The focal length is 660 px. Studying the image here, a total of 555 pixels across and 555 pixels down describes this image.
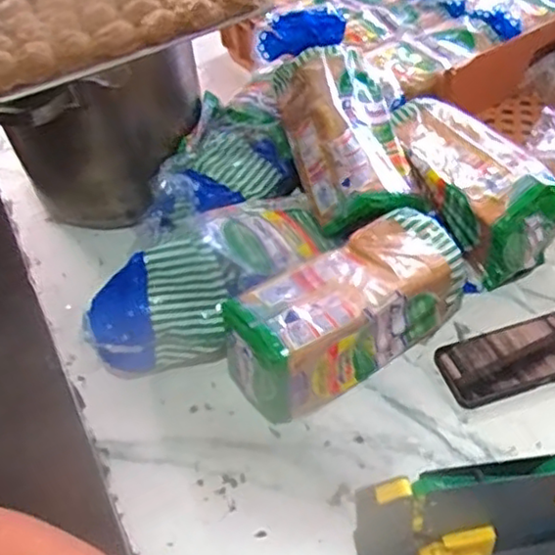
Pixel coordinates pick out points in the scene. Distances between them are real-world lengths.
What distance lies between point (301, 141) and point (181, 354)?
0.342 metres

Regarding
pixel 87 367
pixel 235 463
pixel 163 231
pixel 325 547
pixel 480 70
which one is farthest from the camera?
pixel 480 70

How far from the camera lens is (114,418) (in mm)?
744

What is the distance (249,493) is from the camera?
0.666m

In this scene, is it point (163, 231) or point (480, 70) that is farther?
point (480, 70)

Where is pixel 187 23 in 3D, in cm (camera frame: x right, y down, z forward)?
(-10.1, -28.4, 73.1)

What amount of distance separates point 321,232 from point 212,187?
151mm

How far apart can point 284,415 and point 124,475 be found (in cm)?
17.6

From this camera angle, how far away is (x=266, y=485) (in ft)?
2.204

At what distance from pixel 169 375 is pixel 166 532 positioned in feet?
0.611

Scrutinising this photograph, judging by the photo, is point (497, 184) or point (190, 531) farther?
point (497, 184)

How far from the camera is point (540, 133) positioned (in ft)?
2.958

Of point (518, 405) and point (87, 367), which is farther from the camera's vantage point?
point (87, 367)

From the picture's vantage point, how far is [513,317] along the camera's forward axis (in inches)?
31.63

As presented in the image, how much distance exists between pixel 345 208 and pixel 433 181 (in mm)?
133

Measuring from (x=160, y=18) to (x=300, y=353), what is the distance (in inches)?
15.49

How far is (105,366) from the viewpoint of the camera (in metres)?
0.788

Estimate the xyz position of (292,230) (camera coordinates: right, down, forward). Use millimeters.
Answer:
(18, -59, 817)

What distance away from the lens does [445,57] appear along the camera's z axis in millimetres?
1026

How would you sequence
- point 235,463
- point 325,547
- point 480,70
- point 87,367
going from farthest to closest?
1. point 480,70
2. point 87,367
3. point 235,463
4. point 325,547

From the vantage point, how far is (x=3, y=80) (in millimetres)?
666

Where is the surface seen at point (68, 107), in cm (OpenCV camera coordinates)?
(-25.0, -20.3, 78.6)

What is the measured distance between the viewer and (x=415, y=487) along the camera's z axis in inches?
19.85
